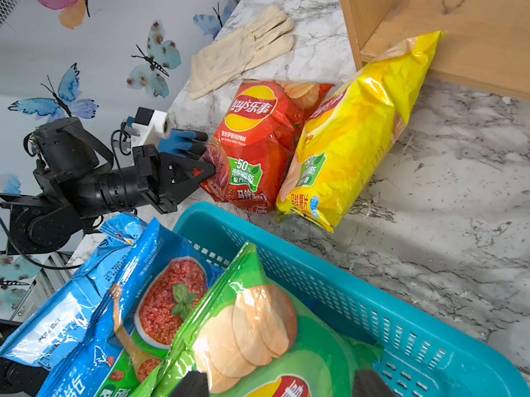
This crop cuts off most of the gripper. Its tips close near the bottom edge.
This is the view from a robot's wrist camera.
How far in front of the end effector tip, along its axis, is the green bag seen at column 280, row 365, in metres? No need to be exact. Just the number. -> 0.05
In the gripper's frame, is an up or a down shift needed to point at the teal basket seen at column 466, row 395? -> down
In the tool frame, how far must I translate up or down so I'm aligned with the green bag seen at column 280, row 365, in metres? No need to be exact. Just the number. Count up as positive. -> -0.05
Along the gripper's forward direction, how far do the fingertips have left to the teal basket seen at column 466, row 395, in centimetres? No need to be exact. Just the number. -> 8
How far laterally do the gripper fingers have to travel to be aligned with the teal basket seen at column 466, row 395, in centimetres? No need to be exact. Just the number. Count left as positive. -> -15
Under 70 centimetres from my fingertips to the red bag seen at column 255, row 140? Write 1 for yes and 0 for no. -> 1
